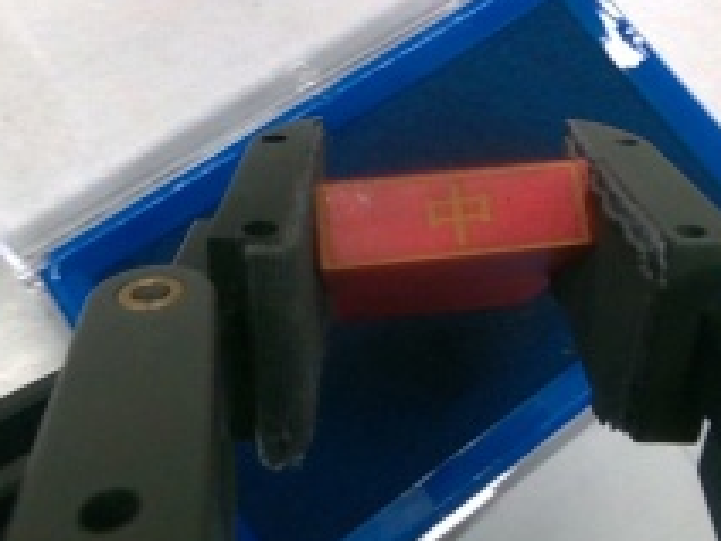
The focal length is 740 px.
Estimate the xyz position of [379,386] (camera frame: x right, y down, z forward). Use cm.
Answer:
(0.4, 2.1, 13.8)

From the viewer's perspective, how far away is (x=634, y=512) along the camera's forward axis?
147 mm

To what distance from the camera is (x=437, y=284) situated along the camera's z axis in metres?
0.105

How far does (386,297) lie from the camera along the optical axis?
107mm

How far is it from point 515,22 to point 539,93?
1.8cm

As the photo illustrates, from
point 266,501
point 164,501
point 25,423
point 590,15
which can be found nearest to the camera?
point 164,501

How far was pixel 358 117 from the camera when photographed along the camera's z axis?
15.3 centimetres

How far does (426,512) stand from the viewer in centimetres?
13.2

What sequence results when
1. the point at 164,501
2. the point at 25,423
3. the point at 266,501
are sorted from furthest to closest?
1. the point at 266,501
2. the point at 25,423
3. the point at 164,501

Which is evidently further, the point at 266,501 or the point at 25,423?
the point at 266,501

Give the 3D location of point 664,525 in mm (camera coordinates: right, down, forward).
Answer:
(61, 51, 146)

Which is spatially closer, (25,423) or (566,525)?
(25,423)

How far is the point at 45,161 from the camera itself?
0.164 meters

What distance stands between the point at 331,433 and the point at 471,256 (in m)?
0.054

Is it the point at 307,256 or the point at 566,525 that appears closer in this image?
the point at 307,256

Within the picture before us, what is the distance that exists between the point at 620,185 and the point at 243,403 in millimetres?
53

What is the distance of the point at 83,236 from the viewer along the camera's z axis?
141 millimetres

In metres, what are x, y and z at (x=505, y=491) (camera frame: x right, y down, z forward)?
(0.029, 0.044, 0.147)

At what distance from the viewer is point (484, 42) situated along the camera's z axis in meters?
0.158

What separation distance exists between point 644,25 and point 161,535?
17.0 cm

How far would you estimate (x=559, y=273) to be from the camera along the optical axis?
0.106m

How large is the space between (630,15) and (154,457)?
0.165 meters

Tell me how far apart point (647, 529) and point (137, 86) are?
14.5 centimetres
